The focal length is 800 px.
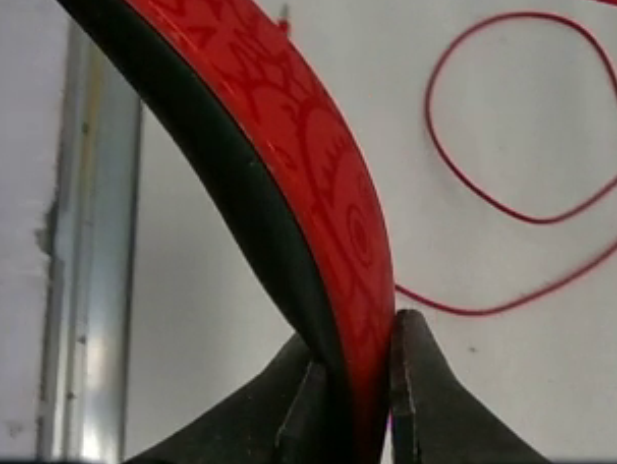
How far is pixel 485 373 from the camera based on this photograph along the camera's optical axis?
1.380ft

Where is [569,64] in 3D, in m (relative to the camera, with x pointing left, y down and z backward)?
(-0.155, -0.100, -0.460)

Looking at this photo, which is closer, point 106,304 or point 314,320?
point 314,320

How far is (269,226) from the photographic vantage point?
0.107 m

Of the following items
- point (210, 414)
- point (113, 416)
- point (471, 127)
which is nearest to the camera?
point (210, 414)

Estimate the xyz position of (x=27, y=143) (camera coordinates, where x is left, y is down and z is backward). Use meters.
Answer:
(0.149, -0.047, -0.446)

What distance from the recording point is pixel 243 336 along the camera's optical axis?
16.71 inches

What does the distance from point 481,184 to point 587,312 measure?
0.093m

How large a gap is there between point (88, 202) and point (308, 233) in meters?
0.352

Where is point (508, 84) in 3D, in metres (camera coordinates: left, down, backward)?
(-0.117, -0.086, -0.457)

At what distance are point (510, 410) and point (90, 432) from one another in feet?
0.710

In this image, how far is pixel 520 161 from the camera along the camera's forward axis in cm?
44.7

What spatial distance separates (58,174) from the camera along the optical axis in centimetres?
44.2

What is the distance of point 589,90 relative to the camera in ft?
1.496

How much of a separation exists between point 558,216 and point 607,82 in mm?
90

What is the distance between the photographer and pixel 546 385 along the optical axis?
16.51 inches

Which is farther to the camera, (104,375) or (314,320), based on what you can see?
(104,375)

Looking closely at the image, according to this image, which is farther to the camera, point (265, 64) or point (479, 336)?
point (479, 336)

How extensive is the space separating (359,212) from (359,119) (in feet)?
1.105

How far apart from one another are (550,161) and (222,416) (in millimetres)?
382

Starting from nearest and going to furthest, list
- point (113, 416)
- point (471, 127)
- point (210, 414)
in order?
point (210, 414) < point (113, 416) < point (471, 127)

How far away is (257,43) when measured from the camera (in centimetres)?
11.6

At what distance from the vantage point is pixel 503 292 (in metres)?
0.430
